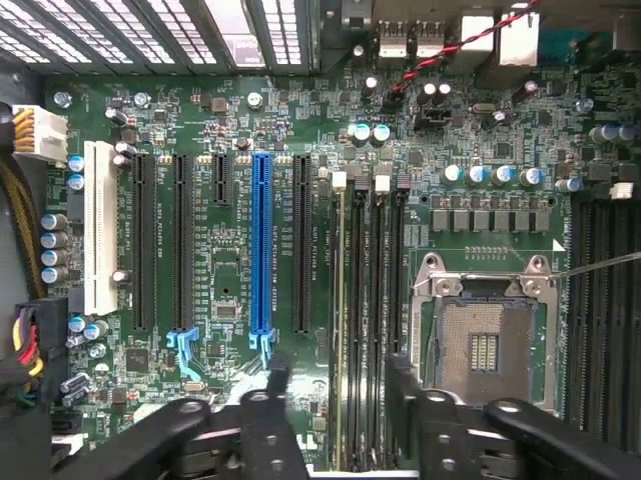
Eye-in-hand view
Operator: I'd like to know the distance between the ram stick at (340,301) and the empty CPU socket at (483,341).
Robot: 8 centimeters.
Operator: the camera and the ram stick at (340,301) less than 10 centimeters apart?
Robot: No.
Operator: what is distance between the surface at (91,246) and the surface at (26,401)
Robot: 8 centimeters.
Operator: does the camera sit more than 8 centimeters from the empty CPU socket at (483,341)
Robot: Yes.
